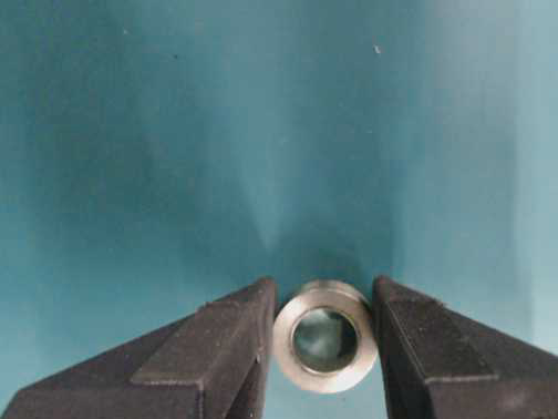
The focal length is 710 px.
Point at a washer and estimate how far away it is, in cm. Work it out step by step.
Position in the image: (323, 338)
Endpoints: (325, 280), (325, 392)
Span in pixels = 392 - 280 = 112 px
Actual span ≈ 2.5 cm
Depth = focal length * actual span / span in pixels = 710 * 2.5 / 112 = 15.8 cm
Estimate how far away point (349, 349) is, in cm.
15.8
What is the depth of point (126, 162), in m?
0.158
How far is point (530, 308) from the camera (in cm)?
16.3
